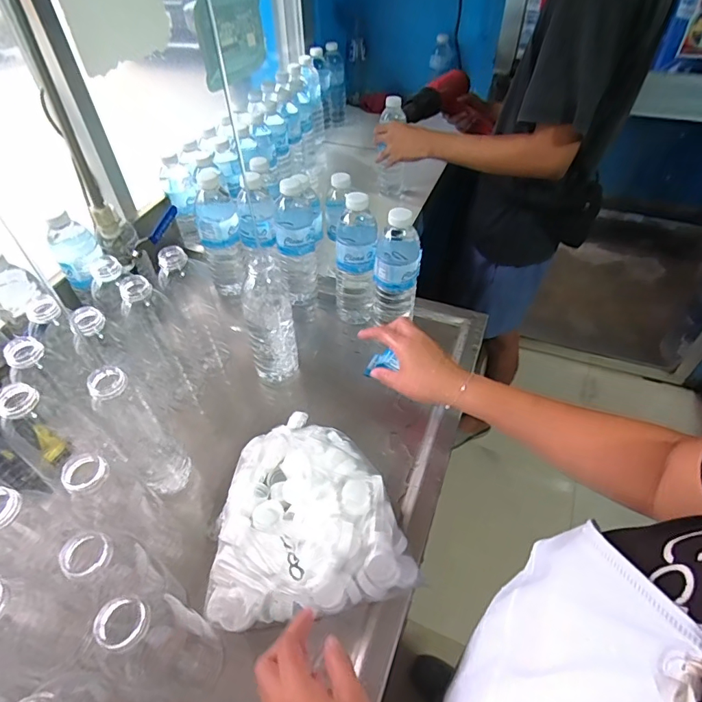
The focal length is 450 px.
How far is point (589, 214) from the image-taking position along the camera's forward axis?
1.001 m

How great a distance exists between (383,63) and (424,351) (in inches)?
46.14

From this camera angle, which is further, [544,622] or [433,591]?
[433,591]

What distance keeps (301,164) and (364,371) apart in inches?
24.15

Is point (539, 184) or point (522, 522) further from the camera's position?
point (522, 522)

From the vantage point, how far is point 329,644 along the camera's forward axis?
0.375 m

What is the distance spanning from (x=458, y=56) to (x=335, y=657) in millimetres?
1398

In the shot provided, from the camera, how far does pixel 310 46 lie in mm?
1221

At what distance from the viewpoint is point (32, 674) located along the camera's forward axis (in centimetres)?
36.0

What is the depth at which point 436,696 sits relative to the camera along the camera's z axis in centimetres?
108.3

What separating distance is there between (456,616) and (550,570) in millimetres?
1192

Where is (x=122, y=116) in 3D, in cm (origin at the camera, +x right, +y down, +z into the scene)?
(-37.8, -38.8, 75.2)

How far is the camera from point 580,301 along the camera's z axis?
205.3 cm

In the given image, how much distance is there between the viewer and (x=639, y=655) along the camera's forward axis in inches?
8.36

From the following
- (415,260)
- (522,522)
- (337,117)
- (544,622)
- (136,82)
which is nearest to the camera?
(544,622)

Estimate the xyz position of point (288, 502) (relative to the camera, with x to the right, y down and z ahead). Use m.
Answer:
(-0.072, 0.173, 0.521)

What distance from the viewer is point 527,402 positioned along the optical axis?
18.82 inches

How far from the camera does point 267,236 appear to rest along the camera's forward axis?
0.707 meters

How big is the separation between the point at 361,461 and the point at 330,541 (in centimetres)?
11.0

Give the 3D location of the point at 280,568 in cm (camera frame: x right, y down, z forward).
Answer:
(-6.6, 20.5, 42.8)

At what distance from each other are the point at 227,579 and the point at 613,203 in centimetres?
236.2

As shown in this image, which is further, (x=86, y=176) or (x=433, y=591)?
(x=433, y=591)

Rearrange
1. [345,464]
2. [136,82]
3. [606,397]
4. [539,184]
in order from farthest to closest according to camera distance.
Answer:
[606,397]
[539,184]
[136,82]
[345,464]
